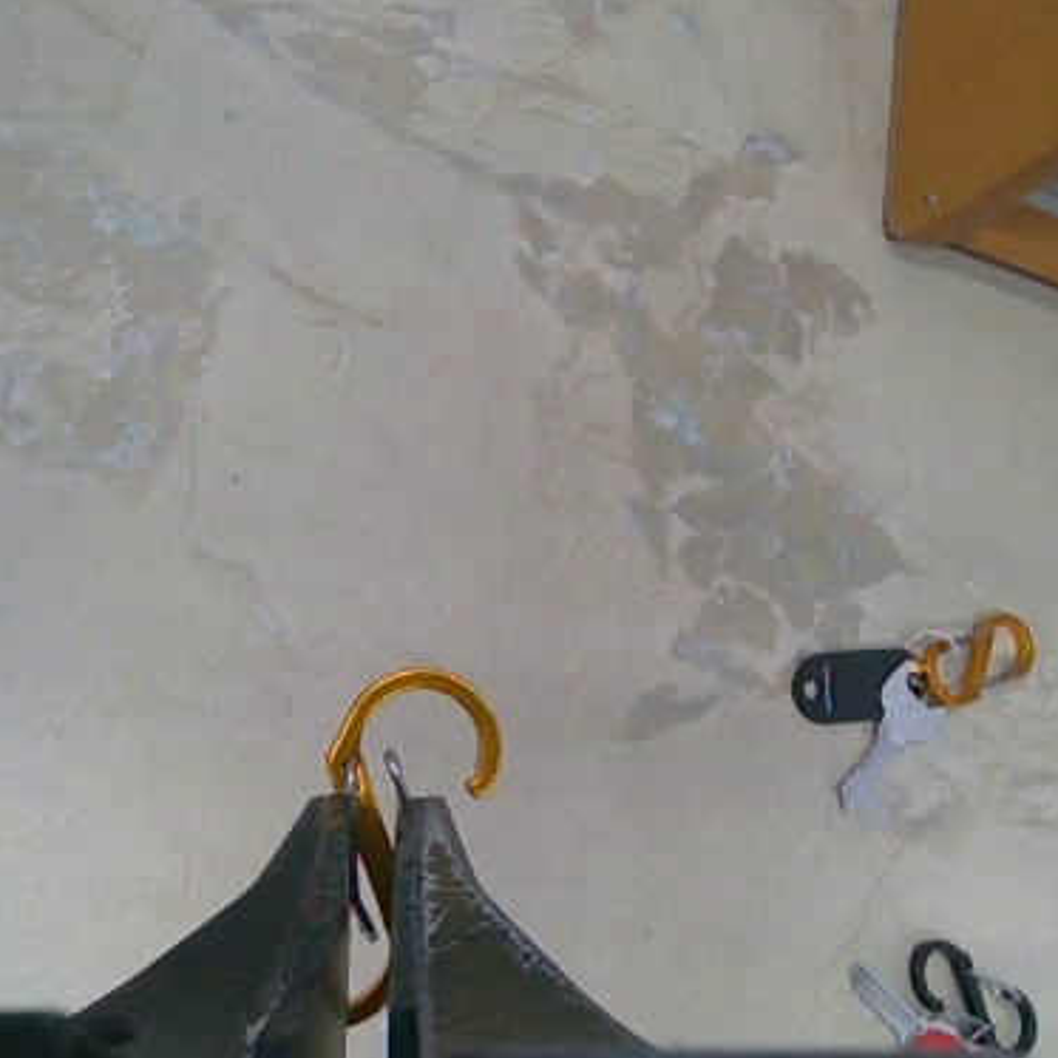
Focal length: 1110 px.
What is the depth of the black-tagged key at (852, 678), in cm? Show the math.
Actual size ≈ 2.2 cm
Edges: (852, 650), (852, 721)
Size in pixels = 721 - 650 = 71 px
Distance = focal length * actual size / size in pixels = 1110 * 2.2 / 71 = 34.4 cm
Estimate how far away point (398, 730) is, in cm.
29.7
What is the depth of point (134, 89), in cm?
29.3
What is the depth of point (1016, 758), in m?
0.36
